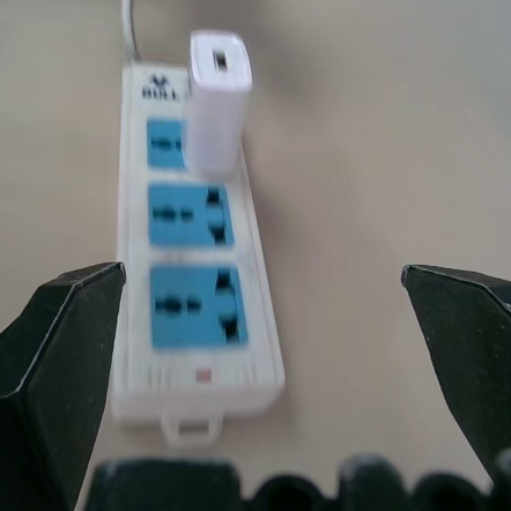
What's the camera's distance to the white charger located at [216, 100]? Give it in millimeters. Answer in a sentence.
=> Looking through the camera, the white charger located at [216, 100] is about 179 mm away.
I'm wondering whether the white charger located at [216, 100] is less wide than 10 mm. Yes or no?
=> No.
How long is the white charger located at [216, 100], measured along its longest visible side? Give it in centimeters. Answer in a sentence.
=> A ruler laid along the white charger located at [216, 100] would read about 6.3 cm.
